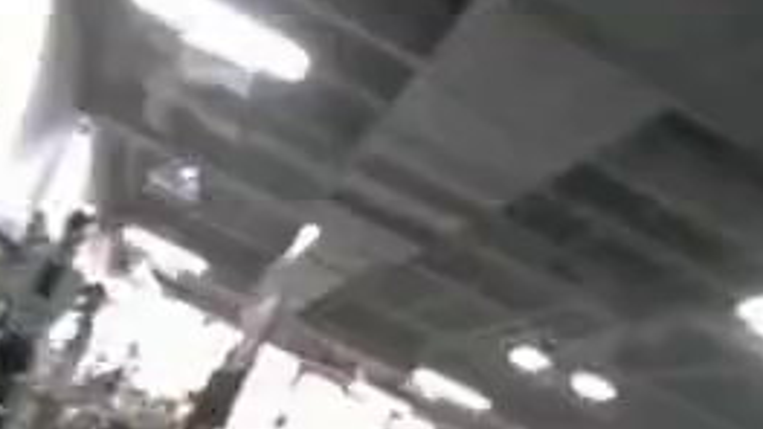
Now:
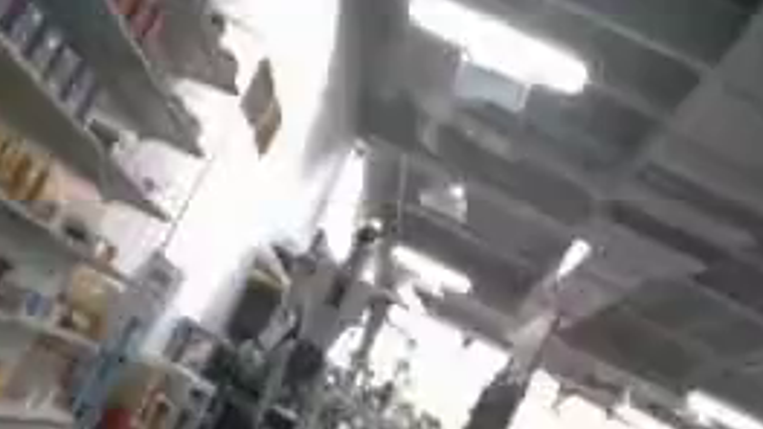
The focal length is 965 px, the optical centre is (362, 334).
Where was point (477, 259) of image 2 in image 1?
[212, 240]
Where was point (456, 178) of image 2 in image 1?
[186, 159]
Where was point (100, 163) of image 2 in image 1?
out of view
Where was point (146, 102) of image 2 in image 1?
out of view
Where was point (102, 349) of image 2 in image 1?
out of view
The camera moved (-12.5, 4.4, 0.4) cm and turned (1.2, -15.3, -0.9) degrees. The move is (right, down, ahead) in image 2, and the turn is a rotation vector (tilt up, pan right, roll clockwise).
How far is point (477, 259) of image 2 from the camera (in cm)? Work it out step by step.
Same point in image 1: (212, 240)
Lens distortion: small
Corrected for the turn = (212, 240) rotated by (-1.2, 15.3, 0.9) degrees = (473, 261)
Disparity in x = 473 - 477 = -4 px, too small to triangulate
Depth: about 956.4 cm
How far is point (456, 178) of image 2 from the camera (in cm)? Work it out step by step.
Same point in image 1: (186, 159)
Lens distortion: small
Corrected for the turn = (186, 159) rotated by (-1.2, 15.3, 0.9) degrees = (449, 181)
Disparity in x = 449 - 456 = -7 px, too small to triangulate
Depth: about 965.3 cm
